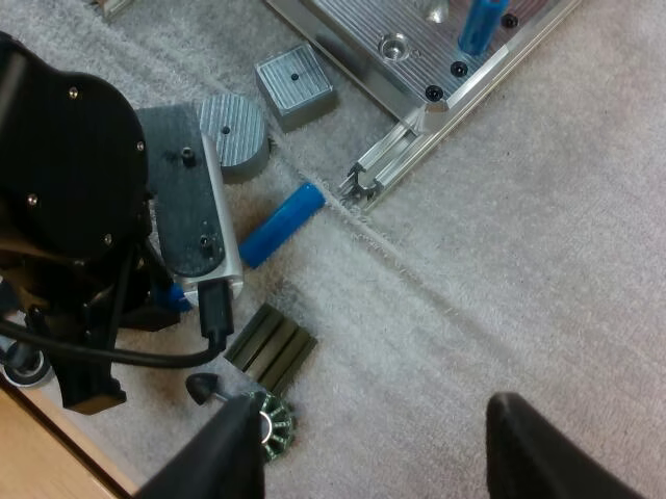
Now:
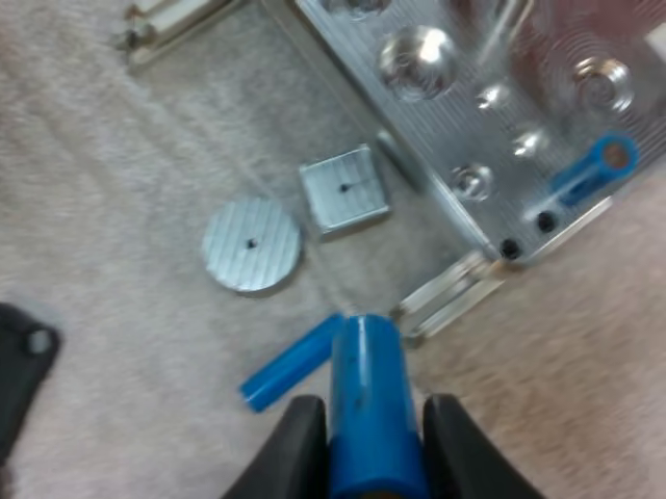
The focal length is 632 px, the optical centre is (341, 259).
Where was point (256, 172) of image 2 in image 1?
[221, 83]
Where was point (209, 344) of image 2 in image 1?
hidden
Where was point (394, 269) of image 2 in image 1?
[349, 146]
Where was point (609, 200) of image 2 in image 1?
[504, 47]
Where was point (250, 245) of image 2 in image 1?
[223, 132]
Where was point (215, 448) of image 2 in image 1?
hidden
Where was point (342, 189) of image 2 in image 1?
[292, 79]
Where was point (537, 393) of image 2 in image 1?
[482, 226]
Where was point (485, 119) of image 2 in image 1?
out of view
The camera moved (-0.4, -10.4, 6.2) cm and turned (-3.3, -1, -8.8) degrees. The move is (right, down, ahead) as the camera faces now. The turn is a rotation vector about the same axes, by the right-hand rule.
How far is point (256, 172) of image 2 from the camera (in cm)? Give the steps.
Same point in image 1: (221, 83)
Lens distortion: small
Without the rotation = (221, 83) rotated by (3.3, 1, 8.8) degrees = (262, 28)
Shift in y = 28 − 172 = -144 px
Pixels from centre = 28 − 259 = -231 px
Depth = (focal length × move down − pixels from centre × move ahead) ÷ shift = (632 × (-10.4) − (-231) × 6.2) ÷ (-144) = (-6572.8 − (-1432.2)) ÷ (-144) = -5140.6 ÷ (-144) = 35.7 cm
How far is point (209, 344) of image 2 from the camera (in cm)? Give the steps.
Same point in image 1: hidden, so can't triangulate
Depth by eye ≈ 34.4 cm
